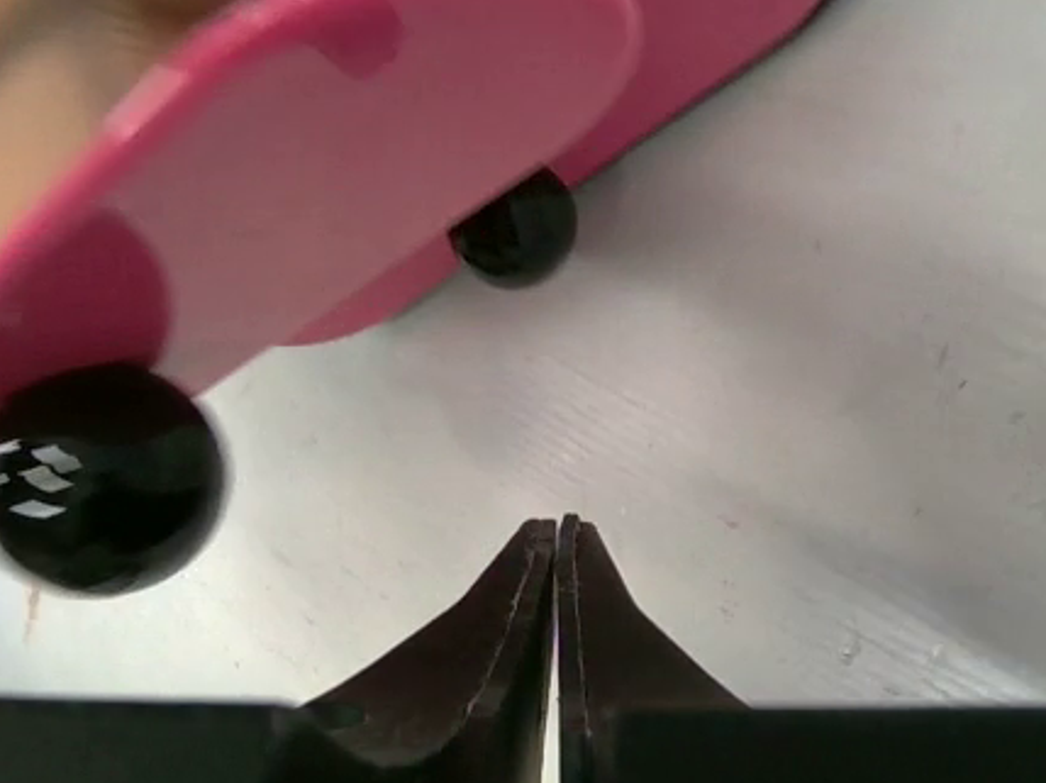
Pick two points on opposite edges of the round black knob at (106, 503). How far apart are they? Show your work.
Actual size ≈ 2.8 cm
Endpoints: (69, 374), (130, 588)
Size in the image = √((130 − 69)² + (588 − 374)²) = 223 px
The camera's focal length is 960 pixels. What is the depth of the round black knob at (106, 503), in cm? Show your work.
Distance = focal length × actual size / size in the image = 960 × 2.8 / 223 = 12.1 cm
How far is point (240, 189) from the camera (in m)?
0.098
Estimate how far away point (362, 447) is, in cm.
30.1
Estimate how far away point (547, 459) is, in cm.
26.0
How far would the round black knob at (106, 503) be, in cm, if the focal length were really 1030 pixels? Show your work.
Distance = focal length × actual size / size in the image = 1030 × 2.8 / 223 = 12.9 cm
